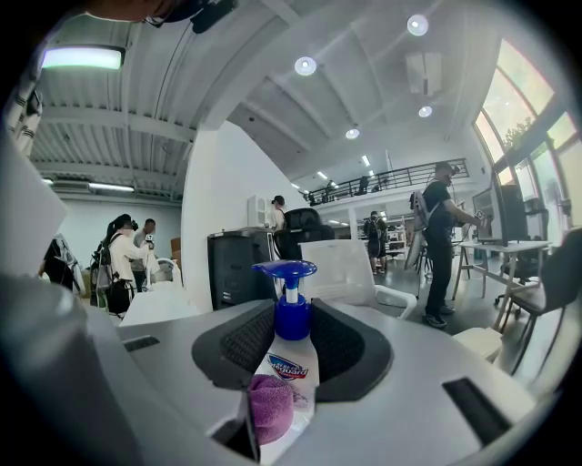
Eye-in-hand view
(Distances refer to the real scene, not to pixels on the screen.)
The estimated distance from point (346, 114) to point (303, 152) is 2.38 m.
Point (228, 184) appears at a camera distance of 2.23 m.
The distance between the camera and point (215, 215) comes out to 2.02 m.
The depth of point (346, 114) is 3.78 m.
Taking depth into account, point (226, 294) and point (228, 184) are 1.87 m apart.
Point (168, 273) appears at a camera distance of 1.25 m.
